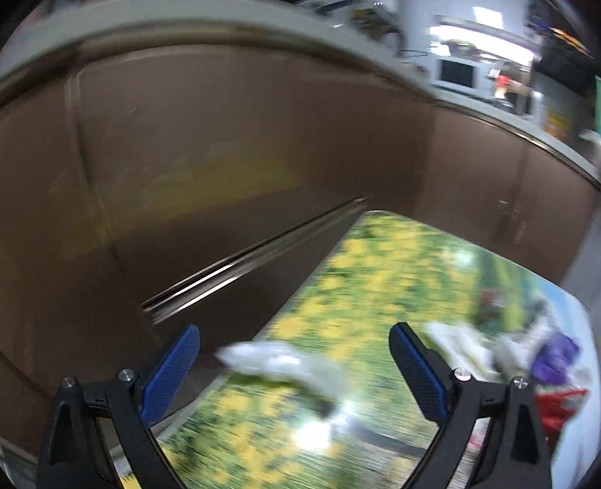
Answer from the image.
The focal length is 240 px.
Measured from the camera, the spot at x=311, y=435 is 14.6 centimetres away.
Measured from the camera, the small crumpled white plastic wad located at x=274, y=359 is 17.9 centimetres away.
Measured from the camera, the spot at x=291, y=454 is 13.2 centimetres away.
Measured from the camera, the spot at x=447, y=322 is 23.9 centimetres away.
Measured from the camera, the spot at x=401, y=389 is 17.7 centimetres away.
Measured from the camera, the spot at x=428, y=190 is 101.9 centimetres away.
